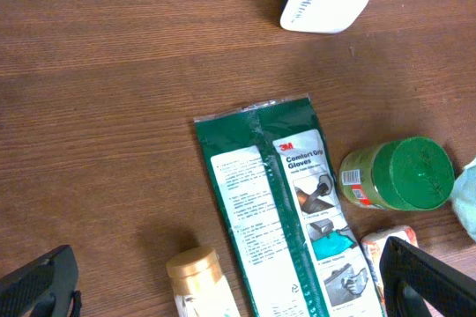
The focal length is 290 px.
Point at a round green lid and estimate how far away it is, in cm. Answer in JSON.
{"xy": [412, 168], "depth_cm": 25.2}
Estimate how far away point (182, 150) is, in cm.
30.7
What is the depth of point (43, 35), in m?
0.301
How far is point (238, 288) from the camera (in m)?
0.293
